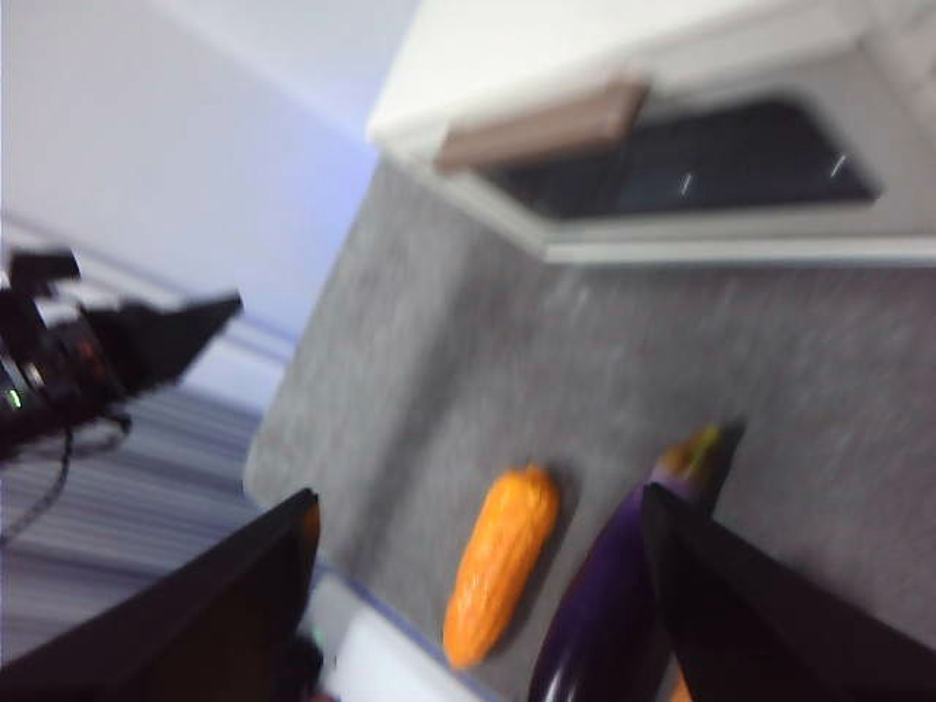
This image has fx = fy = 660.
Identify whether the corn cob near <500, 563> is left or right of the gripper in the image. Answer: Right!
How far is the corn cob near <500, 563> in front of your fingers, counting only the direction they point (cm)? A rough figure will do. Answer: The corn cob near <500, 563>: 24 centimeters.
